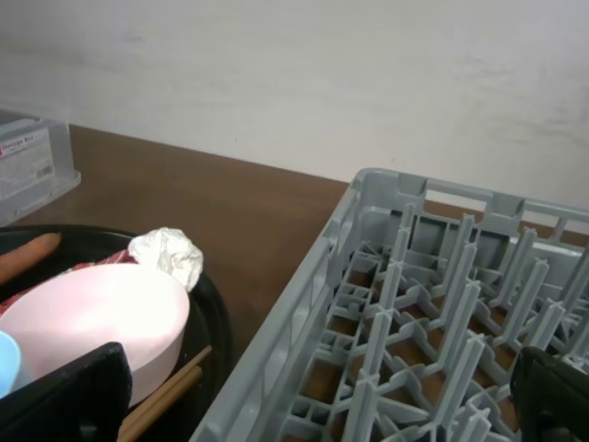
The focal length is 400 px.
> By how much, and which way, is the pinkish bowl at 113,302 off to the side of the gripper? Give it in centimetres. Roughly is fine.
left: 16 centimetres
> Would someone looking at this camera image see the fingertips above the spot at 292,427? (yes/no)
yes
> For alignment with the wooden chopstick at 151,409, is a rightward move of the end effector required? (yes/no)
no
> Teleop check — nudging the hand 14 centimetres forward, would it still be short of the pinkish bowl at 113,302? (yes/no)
yes
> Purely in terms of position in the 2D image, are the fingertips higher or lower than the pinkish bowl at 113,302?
lower
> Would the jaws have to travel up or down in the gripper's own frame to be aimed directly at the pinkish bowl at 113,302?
down
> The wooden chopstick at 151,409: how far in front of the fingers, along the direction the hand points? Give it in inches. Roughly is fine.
approximately 4 inches
